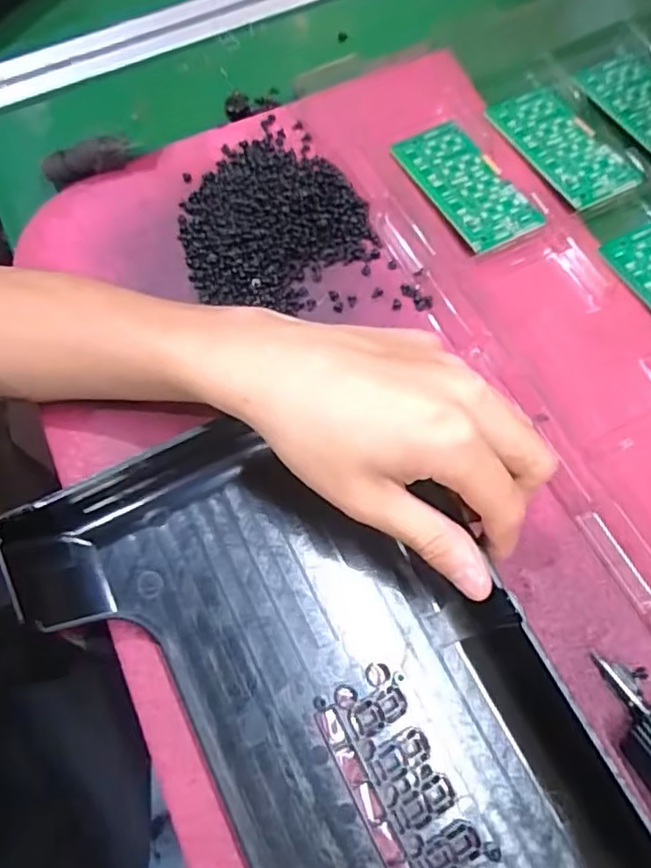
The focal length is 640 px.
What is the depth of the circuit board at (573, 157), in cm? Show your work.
Opposite edges: (515, 96), (616, 197)
Real span ≈ 8.9 cm
Apparent span = √((616 − 515)² + (197 − 96)²) = 143 px
Distance = focal length × real span / apparent span = 640 × 8.9 / 143 = 39.8 cm
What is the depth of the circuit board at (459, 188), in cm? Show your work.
Opposite edges: (422, 131), (514, 240)
Real span ≈ 8.7 cm
Apparent span = √((514 − 422)² + (240 − 131)²) = 143 px
Distance = focal length × real span / apparent span = 640 × 8.7 / 143 = 38.9 cm
